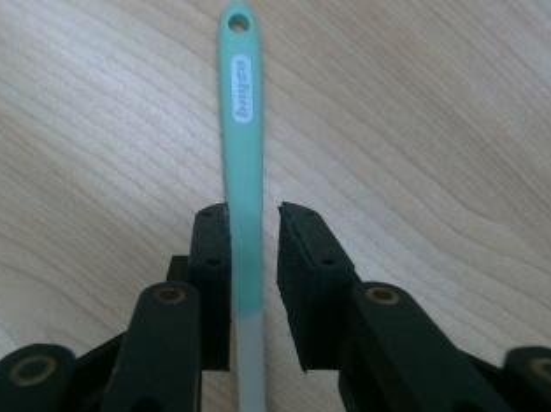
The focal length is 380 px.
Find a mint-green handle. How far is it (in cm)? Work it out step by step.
Pixel: (239, 56)
Endpoints: (225, 159), (262, 158)
Size in the image = sqrt((262 - 225)^2 + (159 - 158)^2) = 37 px
Physical size ≈ 1.3 cm
Depth = focal length * physical size / size in the image = 380 * 1.3 / 37 = 13.4 cm
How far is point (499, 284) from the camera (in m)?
0.138
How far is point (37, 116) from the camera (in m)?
0.132
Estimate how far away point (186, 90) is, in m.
0.136
